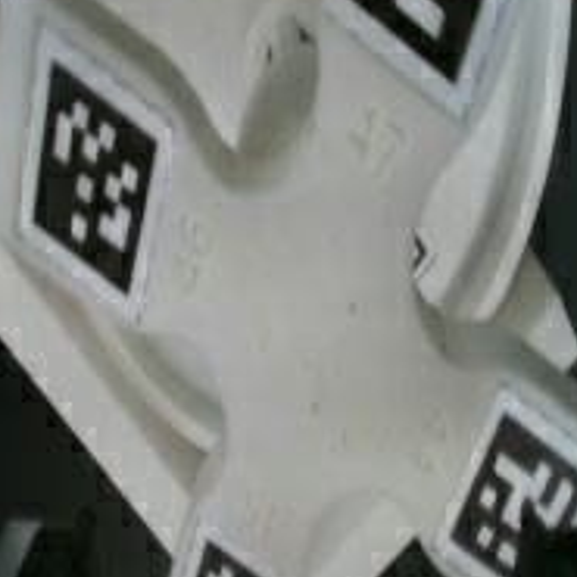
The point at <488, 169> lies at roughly 0.208 m from the camera.
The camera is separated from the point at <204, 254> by 0.092 m.
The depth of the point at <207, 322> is 0.095 m.
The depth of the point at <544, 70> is 0.189 m.
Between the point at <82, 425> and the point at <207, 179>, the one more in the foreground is the point at <207, 179>.
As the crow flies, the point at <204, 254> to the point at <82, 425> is 0.142 m.
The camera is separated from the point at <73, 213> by 0.092 m.
